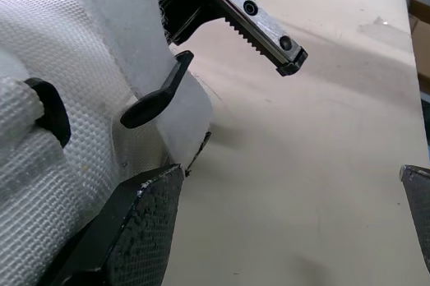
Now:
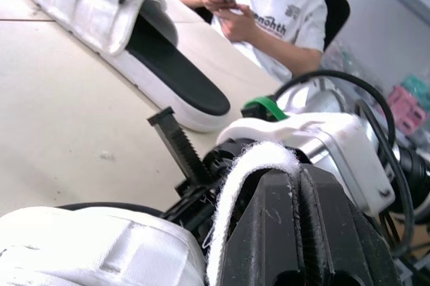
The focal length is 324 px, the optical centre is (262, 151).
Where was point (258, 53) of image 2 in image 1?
out of view
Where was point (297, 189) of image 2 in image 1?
on the gripper
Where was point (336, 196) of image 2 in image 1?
on the gripper
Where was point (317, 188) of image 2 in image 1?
on the gripper
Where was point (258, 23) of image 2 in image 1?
out of view
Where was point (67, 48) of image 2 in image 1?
out of view
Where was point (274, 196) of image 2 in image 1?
on the gripper
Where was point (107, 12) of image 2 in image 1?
out of view
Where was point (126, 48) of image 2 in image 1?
out of view
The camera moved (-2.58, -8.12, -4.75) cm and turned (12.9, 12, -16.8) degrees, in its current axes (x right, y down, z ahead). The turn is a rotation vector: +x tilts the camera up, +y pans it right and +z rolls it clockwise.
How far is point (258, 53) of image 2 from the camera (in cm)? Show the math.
In image 1: out of view, so can't triangulate
Depth: about 102.9 cm
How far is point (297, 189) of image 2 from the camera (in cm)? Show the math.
In image 1: it moves with the camera, so can't triangulate
Depth: about 8.4 cm
